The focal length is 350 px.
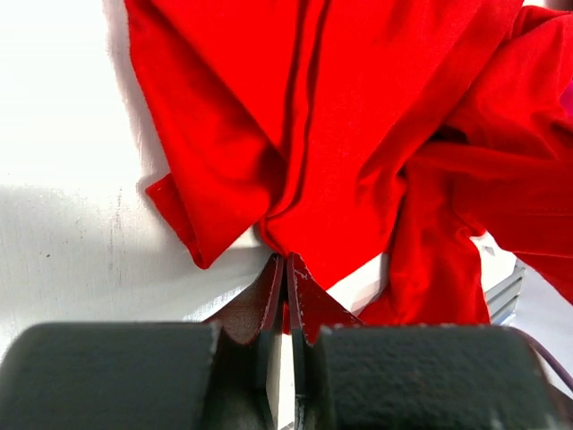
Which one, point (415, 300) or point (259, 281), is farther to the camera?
point (415, 300)

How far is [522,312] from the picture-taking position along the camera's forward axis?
526mm

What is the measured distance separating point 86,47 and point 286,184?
0.224ft

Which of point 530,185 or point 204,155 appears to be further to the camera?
point 530,185

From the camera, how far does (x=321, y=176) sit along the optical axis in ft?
0.423

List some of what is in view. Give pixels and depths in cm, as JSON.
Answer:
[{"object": "red shirt", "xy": [358, 117], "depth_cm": 12.6}]

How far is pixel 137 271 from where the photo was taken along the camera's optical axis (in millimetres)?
108

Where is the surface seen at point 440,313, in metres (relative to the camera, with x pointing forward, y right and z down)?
(0.213, 0.093, 0.056)

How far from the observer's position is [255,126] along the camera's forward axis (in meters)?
0.112

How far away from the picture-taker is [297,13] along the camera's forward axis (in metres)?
0.100

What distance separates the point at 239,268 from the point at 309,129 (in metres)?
0.058

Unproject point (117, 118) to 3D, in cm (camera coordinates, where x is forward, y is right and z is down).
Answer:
(9.5, -4.7, -2.8)

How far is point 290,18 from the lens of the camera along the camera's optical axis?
0.324 feet

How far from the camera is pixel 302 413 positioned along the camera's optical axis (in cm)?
6.7

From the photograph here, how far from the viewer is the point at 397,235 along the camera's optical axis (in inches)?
8.05

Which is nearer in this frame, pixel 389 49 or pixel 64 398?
pixel 64 398

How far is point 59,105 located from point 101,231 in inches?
1.35

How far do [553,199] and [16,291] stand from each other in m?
0.193
